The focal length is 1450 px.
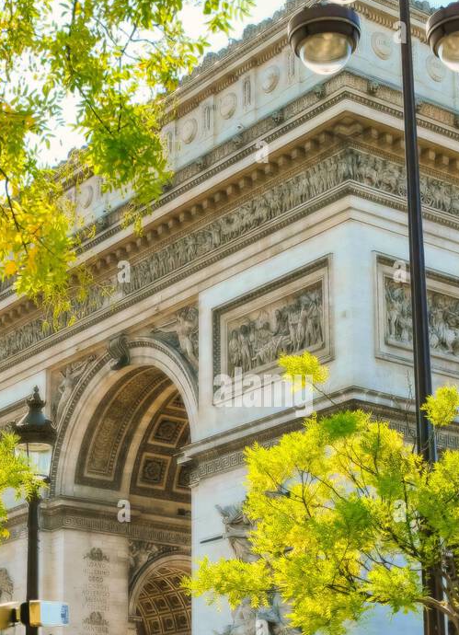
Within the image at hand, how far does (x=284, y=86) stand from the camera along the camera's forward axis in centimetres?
3421

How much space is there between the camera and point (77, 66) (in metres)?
12.9

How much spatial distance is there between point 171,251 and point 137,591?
10579 mm

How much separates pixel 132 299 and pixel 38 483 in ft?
80.6

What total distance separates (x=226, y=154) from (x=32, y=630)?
73.3 ft

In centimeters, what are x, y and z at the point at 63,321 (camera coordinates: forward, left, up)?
(4125, 471, -13)

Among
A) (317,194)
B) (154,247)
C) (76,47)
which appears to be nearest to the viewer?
(76,47)

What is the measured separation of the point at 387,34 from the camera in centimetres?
3391

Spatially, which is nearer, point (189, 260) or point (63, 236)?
point (63, 236)

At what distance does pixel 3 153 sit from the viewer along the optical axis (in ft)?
43.7

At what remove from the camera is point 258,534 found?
46.3 ft

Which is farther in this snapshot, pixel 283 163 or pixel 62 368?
pixel 62 368

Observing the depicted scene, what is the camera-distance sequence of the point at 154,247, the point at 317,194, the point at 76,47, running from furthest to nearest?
the point at 154,247
the point at 317,194
the point at 76,47

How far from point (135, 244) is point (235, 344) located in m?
5.65

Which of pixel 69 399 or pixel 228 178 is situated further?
pixel 69 399

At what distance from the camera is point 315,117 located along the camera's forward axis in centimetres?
3205

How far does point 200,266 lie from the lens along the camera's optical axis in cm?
3603

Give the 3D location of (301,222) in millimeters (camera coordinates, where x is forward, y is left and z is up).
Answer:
(32721, -1611, 2126)

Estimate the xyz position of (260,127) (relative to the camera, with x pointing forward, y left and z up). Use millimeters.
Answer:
(33928, -728, 4374)

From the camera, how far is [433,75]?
113 ft

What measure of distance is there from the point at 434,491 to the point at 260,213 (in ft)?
72.8

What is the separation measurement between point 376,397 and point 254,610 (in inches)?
209

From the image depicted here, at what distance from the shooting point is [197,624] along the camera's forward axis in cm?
3352
